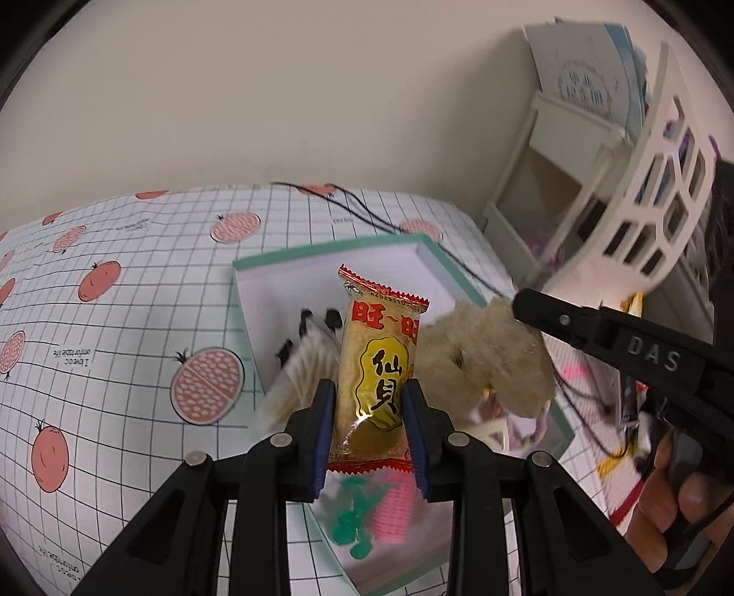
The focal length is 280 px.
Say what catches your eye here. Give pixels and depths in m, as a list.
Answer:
- pink comb [395,513]: 0.143 m
- scrunchie [486,357]: 0.154 m
- teal-rimmed white box [321,249]: 0.285 m
- yellow rice cracker packet [379,366]: 0.118 m

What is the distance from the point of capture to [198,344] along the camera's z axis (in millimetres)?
213

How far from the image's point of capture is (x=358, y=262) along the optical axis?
1.023 feet

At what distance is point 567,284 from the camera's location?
1.012ft

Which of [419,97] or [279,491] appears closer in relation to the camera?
[279,491]

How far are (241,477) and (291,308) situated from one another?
205 millimetres

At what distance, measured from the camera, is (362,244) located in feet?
1.00

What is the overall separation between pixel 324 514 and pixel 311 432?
119 millimetres

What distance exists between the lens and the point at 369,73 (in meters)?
0.32

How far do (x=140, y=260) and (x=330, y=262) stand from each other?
237 mm

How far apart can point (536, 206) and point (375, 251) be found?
489 mm

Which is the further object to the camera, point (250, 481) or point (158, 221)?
point (158, 221)

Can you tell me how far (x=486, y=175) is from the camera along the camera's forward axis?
487 millimetres

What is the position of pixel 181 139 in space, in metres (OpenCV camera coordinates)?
(-0.311, -0.297, 0.329)

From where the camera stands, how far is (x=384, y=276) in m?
0.31

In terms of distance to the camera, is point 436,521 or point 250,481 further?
point 436,521

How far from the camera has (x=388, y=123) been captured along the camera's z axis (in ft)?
1.29

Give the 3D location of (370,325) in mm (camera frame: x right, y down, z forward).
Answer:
(2, 4, 125)
